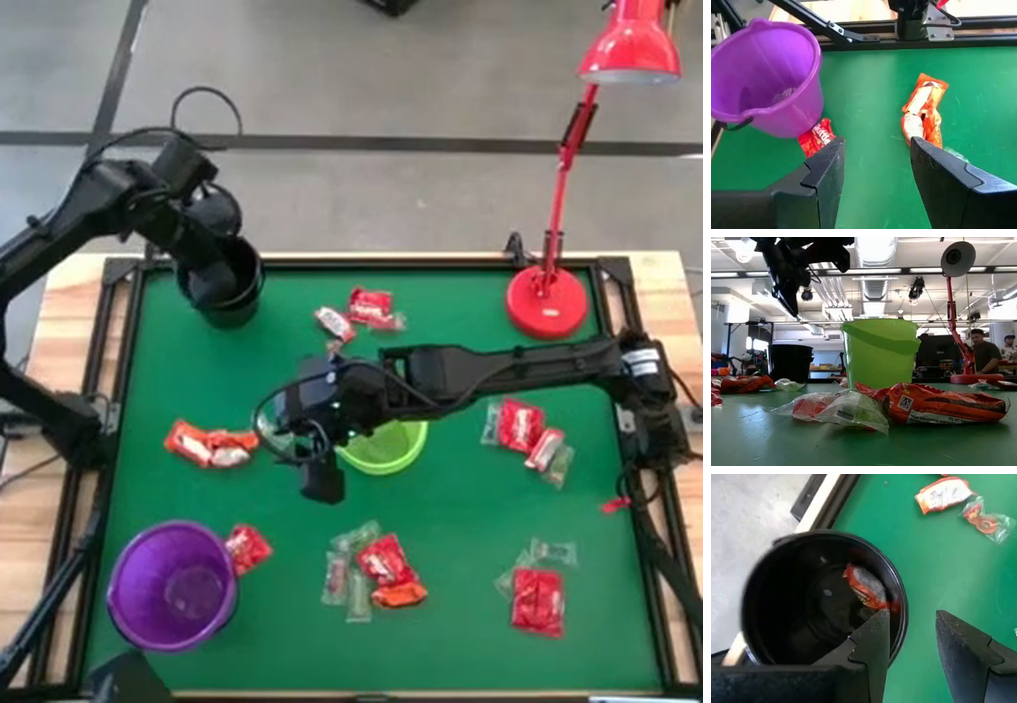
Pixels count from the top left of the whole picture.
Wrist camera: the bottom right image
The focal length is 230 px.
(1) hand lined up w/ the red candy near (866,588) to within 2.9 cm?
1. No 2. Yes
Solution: 1.
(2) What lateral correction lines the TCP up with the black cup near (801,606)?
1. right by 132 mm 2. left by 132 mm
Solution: 2.
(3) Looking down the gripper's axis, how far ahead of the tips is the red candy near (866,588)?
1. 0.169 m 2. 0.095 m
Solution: 1.
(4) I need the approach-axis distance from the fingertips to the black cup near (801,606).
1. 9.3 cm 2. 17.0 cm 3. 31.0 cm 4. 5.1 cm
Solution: 2.
